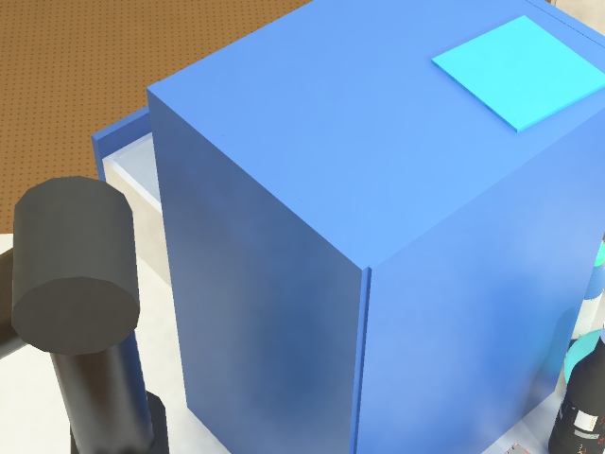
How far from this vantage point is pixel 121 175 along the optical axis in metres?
1.138

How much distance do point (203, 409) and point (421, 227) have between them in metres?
0.509

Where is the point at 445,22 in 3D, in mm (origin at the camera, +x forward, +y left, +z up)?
(989, -129, 184)

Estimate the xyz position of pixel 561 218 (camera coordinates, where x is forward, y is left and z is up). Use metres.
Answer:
(0.994, -0.234, 0.008)

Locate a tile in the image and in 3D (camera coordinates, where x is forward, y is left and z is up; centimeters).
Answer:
[520,73], at (93.7, -18.5, 13.1)

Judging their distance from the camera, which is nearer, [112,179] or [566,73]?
[566,73]

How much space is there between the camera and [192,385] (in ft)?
4.041

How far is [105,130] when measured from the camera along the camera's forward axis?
1143 millimetres

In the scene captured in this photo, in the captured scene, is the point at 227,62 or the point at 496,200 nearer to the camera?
the point at 496,200

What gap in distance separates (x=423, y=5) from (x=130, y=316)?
0.394 m

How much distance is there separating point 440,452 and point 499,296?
0.227 metres

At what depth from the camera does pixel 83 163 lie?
2.793m

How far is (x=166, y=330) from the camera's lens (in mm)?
1362

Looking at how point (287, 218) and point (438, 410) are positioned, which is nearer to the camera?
point (287, 218)

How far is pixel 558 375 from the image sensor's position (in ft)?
4.200

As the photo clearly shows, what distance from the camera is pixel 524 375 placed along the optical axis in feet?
3.901

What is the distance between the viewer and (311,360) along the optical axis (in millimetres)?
944

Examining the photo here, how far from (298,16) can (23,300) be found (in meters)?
0.361
